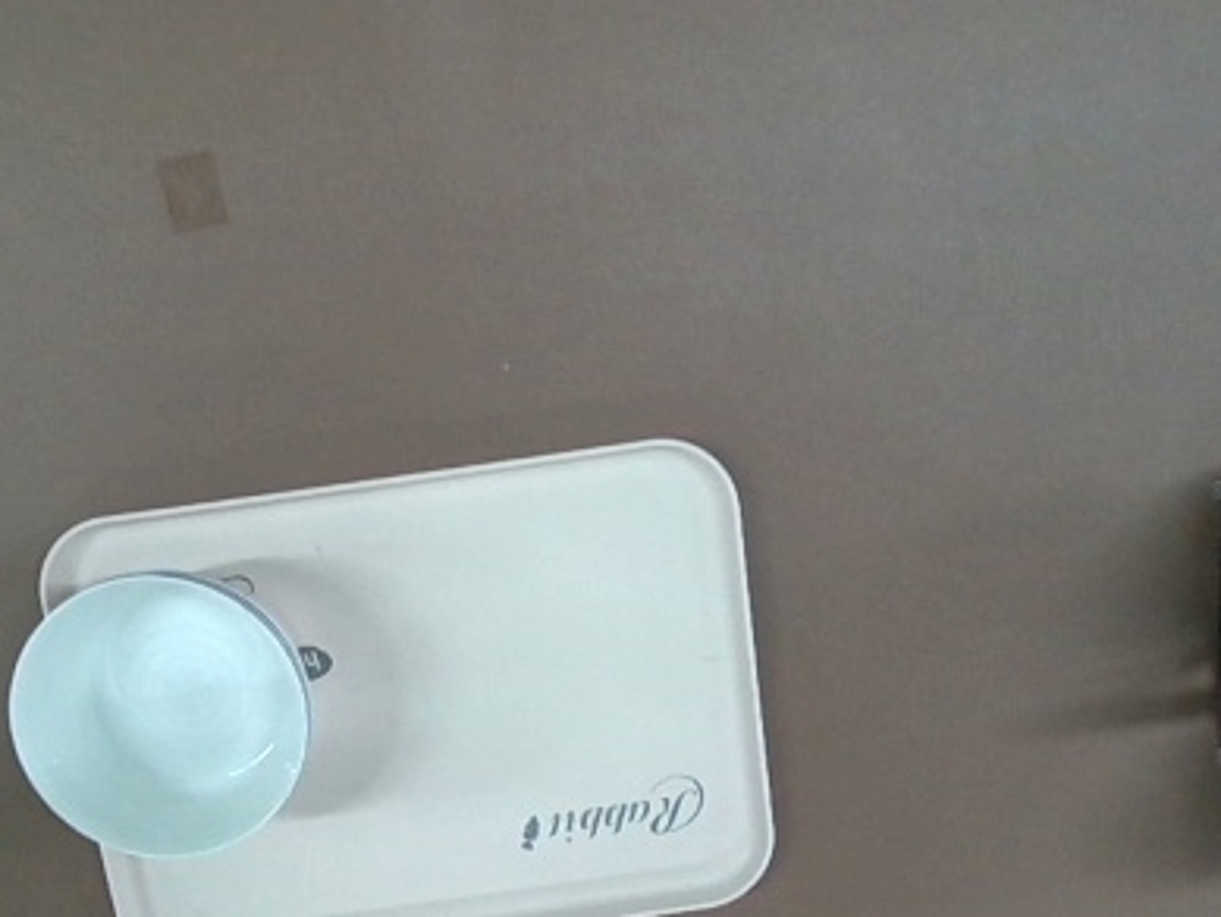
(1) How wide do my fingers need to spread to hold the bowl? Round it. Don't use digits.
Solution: Twelve centimetres
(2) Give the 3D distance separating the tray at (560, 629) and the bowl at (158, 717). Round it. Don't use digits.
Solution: Eighteen centimetres
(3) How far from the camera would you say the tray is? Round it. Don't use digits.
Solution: Fifty-five centimetres
